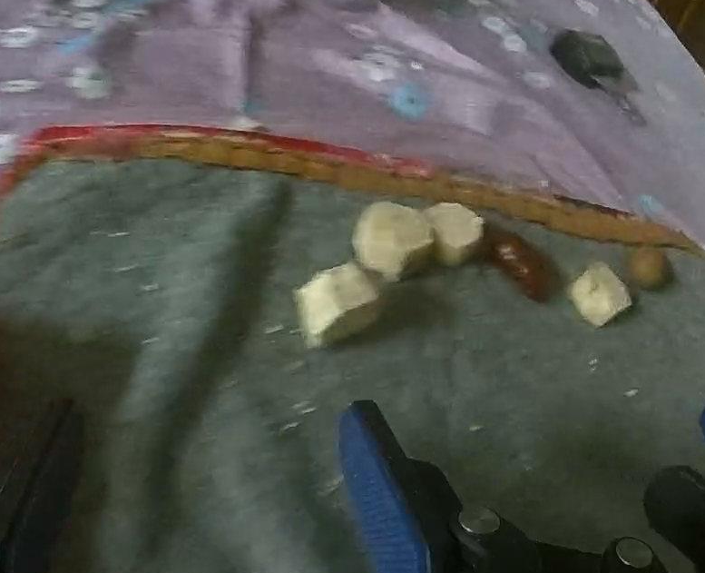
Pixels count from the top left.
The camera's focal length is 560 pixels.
Tell me the depth offset from the surface at (220,370) to the surface at (419,240). (in m)
=> Along the viewing axis, the surface at (419,240) lies beyond the surface at (220,370) by 0.034 m.
what's the real distance the surface at (43,2) to the surface at (419,240)
(in m)
=> Measured in 3D, the distance from the surface at (43,2) to the surface at (419,240) is 0.287 m.
How far back from the lens is the surface at (354,111)? (in m)
=> Seen from the camera, the surface at (354,111) lies at a depth of 0.283 m.
What's farther from the viewpoint: the surface at (43,2) or the surface at (184,303)?
=> Measured from the camera, the farther of the surface at (43,2) and the surface at (184,303) is the surface at (43,2).
Roughly how far is the surface at (184,303) from the surface at (220,370) in the actual scene? (in m)
=> Going straight from the surface at (184,303) to the surface at (220,370) covers 0.028 m.
